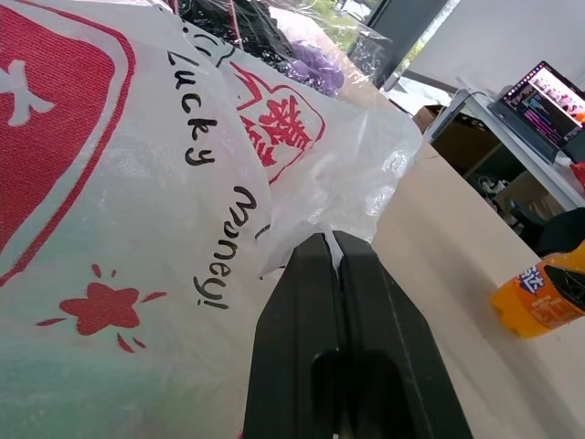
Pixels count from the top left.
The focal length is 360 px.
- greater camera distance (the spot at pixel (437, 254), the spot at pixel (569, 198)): The spot at pixel (569, 198).
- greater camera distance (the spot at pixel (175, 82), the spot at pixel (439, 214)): The spot at pixel (439, 214).
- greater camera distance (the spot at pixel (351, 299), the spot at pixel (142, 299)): The spot at pixel (142, 299).
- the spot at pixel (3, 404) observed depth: 0.120 m.
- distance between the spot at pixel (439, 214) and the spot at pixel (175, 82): 0.401 m.
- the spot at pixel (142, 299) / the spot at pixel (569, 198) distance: 1.288 m.
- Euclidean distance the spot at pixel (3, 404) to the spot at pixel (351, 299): 0.129 m.
